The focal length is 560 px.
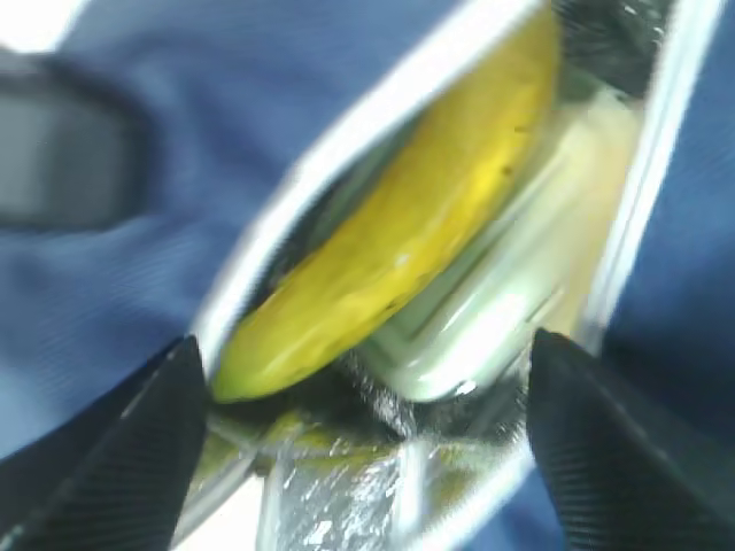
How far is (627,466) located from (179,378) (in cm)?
7.5

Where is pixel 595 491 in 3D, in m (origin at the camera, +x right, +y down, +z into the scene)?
(0.036, 0.038, 0.090)

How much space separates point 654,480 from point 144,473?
75 millimetres

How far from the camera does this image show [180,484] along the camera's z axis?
0.347 ft

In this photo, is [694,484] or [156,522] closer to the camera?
[694,484]

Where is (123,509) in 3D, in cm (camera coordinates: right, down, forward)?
(-3.6, 3.7, 8.3)

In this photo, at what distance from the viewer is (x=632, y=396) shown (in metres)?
0.09

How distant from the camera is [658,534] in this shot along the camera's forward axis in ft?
0.23

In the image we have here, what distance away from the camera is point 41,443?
0.08 meters

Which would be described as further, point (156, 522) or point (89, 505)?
point (156, 522)

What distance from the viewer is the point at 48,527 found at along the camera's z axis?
6.3cm

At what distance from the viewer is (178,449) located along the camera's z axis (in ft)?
0.34

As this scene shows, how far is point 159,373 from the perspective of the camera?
0.10m

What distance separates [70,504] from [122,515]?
0.054 feet

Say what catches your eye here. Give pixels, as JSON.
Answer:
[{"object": "lunch box", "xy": [495, 311]}, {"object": "banana", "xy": [403, 241]}]

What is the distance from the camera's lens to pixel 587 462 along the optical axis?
0.304ft

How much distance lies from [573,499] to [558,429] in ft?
0.04
